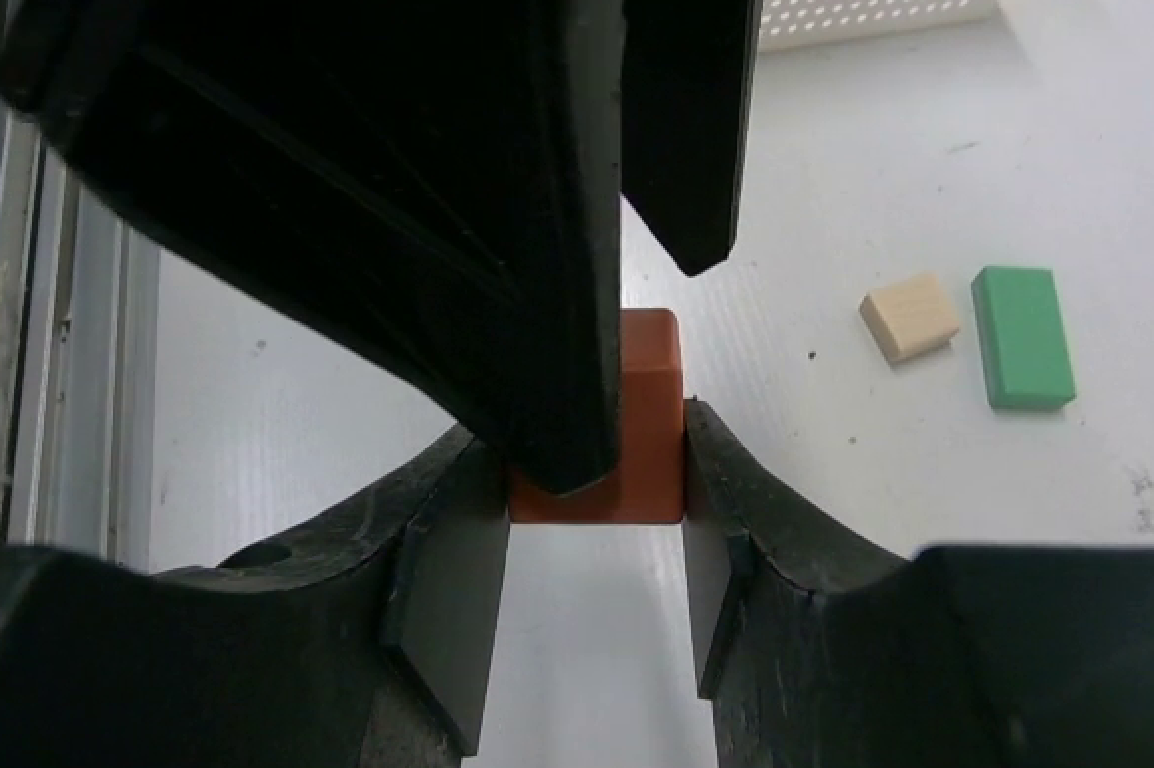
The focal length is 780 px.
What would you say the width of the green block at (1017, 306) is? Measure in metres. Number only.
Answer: 0.032
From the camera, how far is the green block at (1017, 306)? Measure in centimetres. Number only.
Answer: 32.4
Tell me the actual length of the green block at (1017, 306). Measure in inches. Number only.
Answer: 2.4
